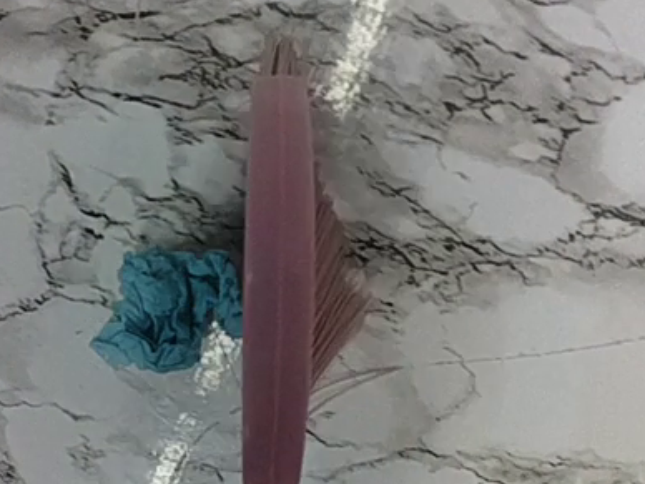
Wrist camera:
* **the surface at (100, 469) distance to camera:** 0.200 m
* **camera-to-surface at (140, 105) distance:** 0.174 m
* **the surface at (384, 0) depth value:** 0.170 m
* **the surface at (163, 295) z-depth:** 0.175 m
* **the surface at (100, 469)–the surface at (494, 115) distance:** 0.194 m
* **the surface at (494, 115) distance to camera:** 0.178 m
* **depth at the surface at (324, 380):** 0.194 m
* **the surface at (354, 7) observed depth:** 0.170 m
